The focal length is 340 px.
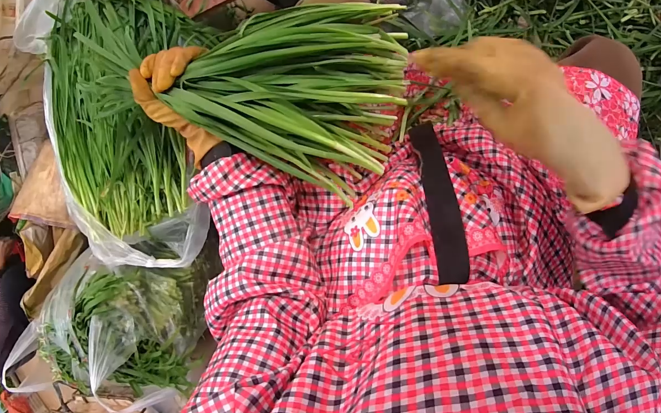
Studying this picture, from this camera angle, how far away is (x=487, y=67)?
19.5 cm

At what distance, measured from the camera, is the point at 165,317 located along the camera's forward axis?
55.8cm

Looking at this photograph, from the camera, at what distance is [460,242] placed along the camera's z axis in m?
0.30

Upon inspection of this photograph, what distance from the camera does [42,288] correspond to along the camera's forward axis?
79.8 cm

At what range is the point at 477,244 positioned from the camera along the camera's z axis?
0.29 meters

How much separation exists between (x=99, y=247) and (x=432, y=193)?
547 millimetres

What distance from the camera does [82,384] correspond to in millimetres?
582

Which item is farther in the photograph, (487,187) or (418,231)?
(487,187)

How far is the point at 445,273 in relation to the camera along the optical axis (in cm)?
29.5

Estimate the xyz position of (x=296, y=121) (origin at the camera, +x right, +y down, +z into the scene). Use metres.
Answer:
(-0.029, -0.077, 0.297)

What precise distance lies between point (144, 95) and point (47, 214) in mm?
805

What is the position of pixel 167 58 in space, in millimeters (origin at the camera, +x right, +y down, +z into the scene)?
(-166, -164, 306)

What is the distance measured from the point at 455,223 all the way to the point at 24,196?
1287 mm

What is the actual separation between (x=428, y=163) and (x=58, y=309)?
854 mm

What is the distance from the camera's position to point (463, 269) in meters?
0.29

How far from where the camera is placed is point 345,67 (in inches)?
11.93

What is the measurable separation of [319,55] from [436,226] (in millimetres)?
194

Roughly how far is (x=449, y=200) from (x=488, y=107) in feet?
0.39

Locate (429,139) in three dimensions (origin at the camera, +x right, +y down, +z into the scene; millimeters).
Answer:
(109, -75, 359)
